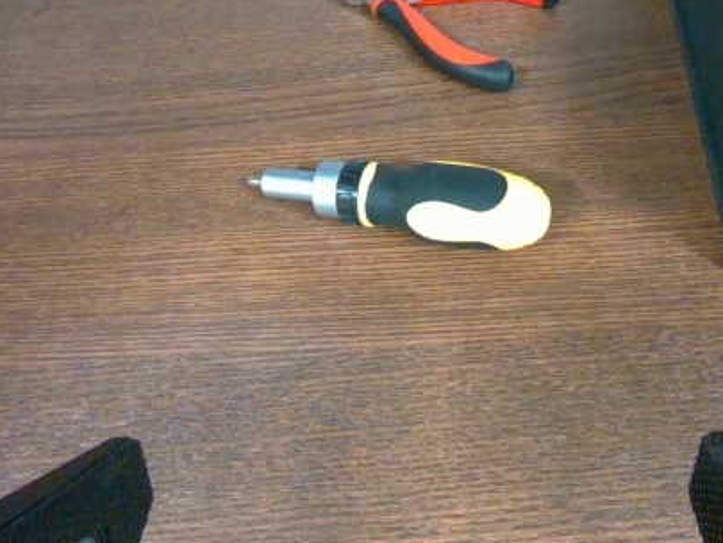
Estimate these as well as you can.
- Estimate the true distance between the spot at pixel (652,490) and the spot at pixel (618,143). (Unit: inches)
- I'd say 5.4 inches.
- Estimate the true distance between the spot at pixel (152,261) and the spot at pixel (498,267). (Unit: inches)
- I'd say 5.3 inches.
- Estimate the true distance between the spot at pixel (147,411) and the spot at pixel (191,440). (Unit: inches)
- I'd say 0.8 inches.
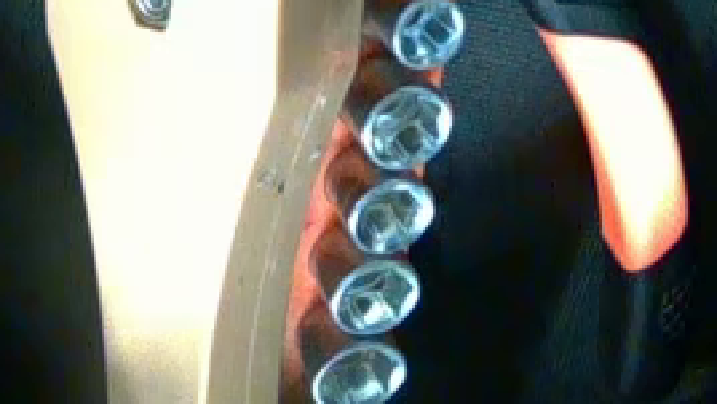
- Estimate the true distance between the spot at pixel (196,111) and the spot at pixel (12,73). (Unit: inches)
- I'd say 2.3 inches.
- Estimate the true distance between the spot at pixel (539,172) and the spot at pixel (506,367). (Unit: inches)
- I'd say 1.4 inches.
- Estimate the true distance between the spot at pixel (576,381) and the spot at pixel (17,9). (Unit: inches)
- I'd say 4.3 inches.
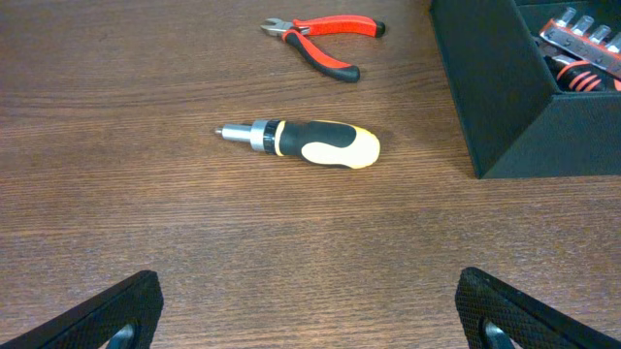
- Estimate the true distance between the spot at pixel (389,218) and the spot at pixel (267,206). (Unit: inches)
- I'd say 3.2 inches.
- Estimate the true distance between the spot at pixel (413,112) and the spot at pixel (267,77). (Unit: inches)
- I'd say 4.9 inches.
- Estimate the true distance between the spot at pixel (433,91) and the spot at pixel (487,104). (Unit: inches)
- I'd say 2.2 inches.
